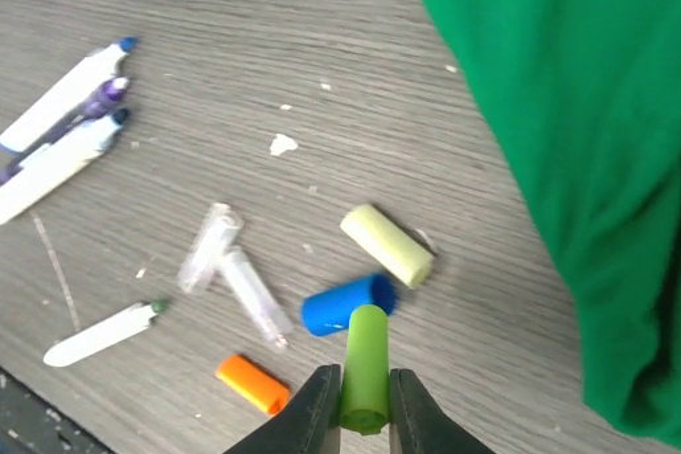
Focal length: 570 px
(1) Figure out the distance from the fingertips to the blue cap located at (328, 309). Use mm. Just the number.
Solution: 48
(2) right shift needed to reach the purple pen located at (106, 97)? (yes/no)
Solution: No.
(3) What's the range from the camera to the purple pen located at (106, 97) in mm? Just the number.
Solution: 235
